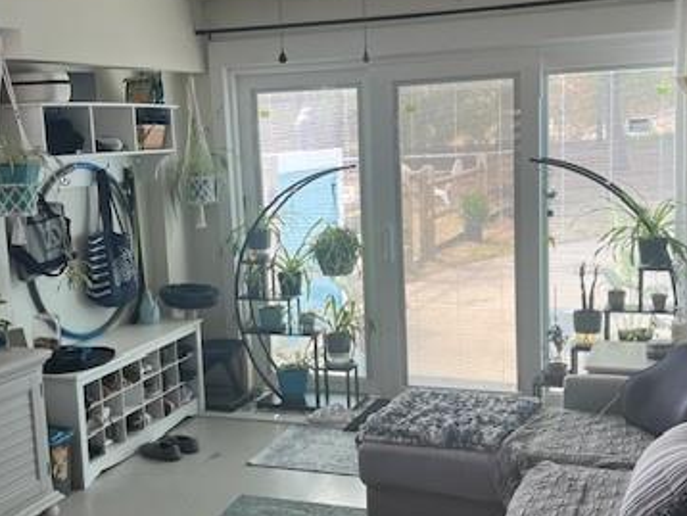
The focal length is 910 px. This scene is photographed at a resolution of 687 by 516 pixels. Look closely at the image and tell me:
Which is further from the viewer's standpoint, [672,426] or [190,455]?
[190,455]

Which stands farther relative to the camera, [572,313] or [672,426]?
[572,313]

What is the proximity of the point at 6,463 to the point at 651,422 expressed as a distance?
2.50 m

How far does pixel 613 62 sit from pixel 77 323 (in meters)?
3.12

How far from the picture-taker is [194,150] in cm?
536

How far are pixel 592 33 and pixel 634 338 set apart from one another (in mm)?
1558

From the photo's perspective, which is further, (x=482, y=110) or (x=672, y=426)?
(x=482, y=110)

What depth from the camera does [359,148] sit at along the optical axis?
534cm

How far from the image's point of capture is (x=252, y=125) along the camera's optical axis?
220 inches

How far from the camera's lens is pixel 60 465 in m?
4.09

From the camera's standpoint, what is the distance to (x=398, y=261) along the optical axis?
210 inches

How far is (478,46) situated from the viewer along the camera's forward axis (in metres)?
4.92

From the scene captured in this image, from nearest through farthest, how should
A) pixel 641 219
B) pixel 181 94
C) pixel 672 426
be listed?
1. pixel 672 426
2. pixel 641 219
3. pixel 181 94

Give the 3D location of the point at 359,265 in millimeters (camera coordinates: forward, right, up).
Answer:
(5411, 95, -47)

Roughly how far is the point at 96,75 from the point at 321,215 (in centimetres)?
151

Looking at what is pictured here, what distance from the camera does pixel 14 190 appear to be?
3816mm

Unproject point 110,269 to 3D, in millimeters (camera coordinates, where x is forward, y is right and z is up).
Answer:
(4966, -1281, -64)

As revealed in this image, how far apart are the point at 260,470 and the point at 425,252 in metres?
1.65

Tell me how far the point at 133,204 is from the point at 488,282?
6.87 feet

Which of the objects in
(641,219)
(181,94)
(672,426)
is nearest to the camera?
(672,426)

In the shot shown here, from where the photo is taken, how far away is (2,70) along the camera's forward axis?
4.00 m

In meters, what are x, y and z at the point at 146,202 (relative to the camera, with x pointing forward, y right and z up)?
(5.46, -1.18, 0.33)

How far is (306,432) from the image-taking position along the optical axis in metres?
4.91
